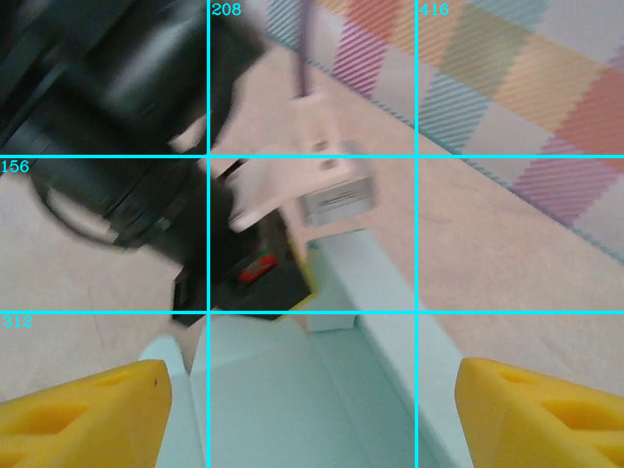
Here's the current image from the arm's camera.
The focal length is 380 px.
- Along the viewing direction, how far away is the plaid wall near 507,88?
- about 0.484 m
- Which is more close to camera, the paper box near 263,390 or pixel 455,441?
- pixel 455,441
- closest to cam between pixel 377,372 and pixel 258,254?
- pixel 258,254
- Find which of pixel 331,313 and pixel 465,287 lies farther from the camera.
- pixel 465,287
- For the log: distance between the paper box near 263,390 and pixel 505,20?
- about 0.488 m
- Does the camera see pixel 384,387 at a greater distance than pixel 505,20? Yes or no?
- no
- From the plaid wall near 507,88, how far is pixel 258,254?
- about 0.448 m
